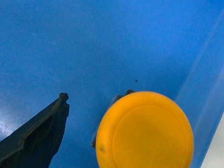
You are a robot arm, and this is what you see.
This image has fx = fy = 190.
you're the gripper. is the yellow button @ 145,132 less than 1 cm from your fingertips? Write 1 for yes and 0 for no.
0
